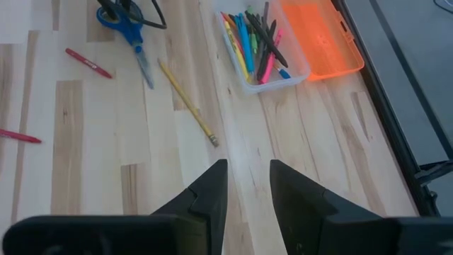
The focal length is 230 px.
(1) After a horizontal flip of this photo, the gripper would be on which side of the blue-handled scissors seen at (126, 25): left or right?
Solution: Left
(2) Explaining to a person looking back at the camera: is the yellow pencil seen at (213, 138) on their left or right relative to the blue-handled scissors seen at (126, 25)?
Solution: Left
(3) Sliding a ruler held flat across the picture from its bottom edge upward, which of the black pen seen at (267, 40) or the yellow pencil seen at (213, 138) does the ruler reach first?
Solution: The yellow pencil
